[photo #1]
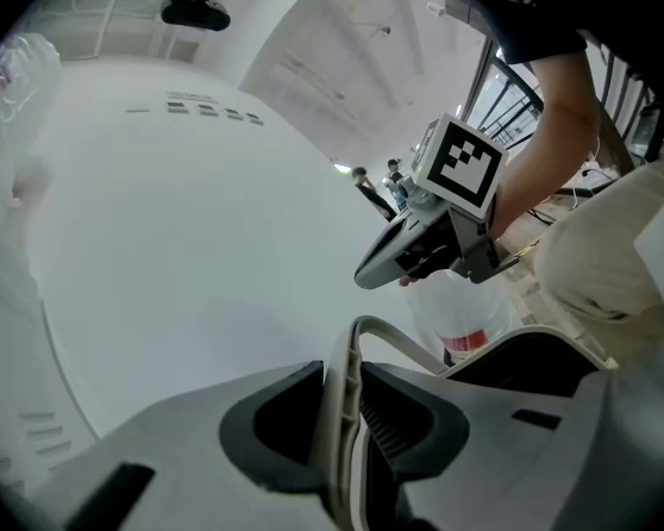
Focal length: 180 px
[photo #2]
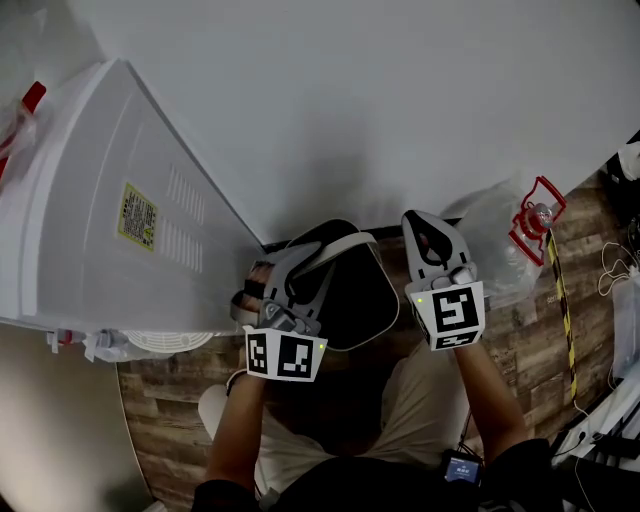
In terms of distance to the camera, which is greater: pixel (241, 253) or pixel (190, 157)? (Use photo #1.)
pixel (190, 157)

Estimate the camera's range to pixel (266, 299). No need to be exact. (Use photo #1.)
29 centimeters

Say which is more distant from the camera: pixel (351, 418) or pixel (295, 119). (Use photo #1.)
pixel (295, 119)

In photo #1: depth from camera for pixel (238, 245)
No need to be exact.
31 centimeters

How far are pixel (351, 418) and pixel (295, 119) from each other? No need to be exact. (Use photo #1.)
453 centimeters

